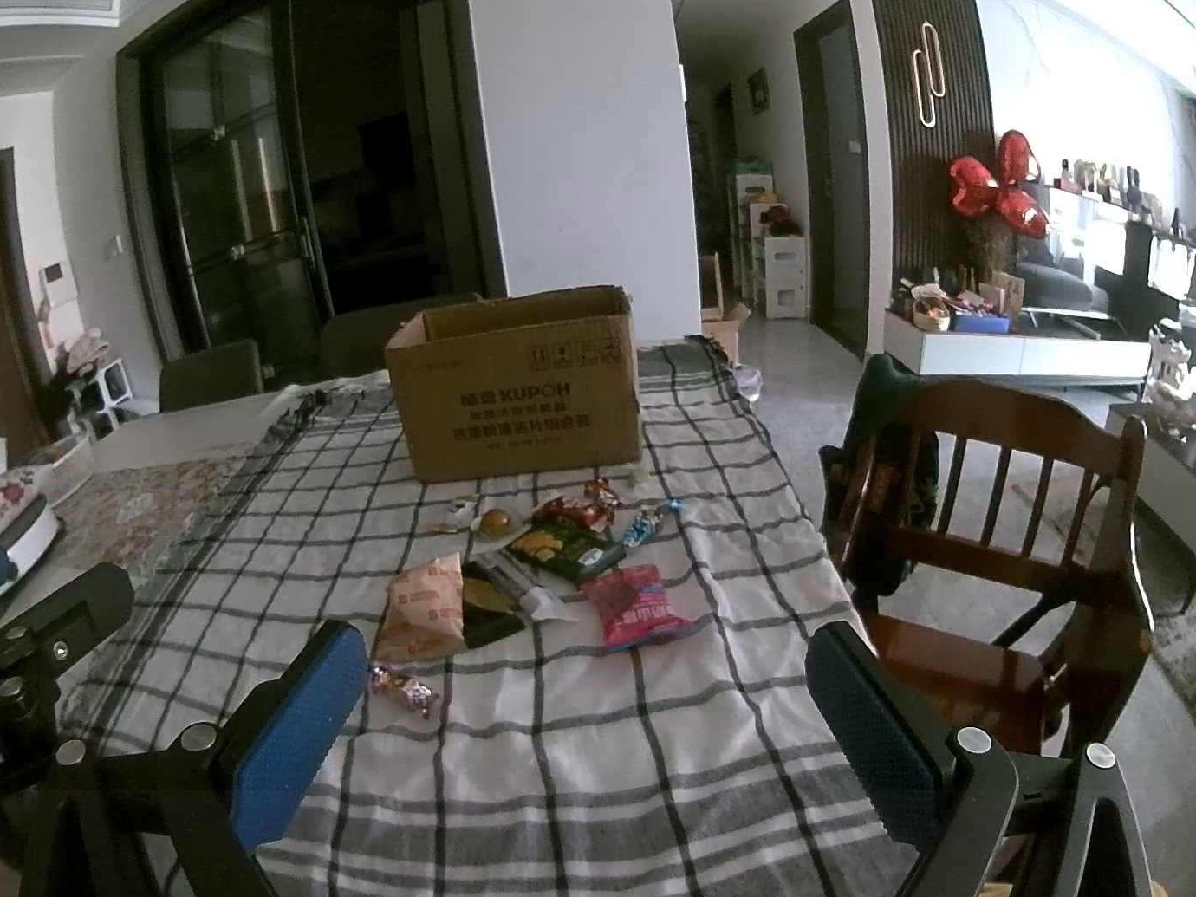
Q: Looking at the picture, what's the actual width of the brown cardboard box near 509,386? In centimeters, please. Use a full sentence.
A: The brown cardboard box near 509,386 is approximately 23.2 centimetres in width.
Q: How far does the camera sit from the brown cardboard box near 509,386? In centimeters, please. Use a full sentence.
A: In camera coordinates, the brown cardboard box near 509,386 has a depth of 49.1 centimetres.
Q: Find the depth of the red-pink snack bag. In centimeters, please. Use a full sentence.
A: Measured from the camera, the red-pink snack bag is 34.3 centimetres away.
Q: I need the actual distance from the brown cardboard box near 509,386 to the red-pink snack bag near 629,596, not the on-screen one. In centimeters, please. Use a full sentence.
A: distance from the brown cardboard box near 509,386 to the red-pink snack bag near 629,596 is roughly 24.0 centimetres
